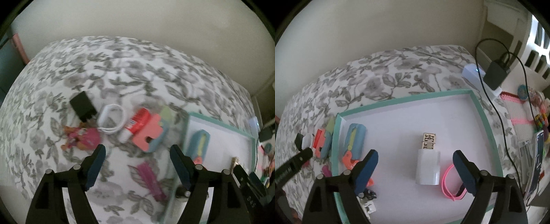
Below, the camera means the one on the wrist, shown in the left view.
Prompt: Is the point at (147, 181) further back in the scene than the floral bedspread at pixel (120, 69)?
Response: No.

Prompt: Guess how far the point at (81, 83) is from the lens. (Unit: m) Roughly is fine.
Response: 0.24

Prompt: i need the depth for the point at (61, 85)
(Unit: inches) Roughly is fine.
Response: 9

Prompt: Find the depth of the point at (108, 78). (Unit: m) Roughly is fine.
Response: 0.24

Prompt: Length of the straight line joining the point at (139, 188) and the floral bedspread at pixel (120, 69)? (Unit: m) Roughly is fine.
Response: 0.28

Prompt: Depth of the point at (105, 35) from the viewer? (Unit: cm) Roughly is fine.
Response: 36

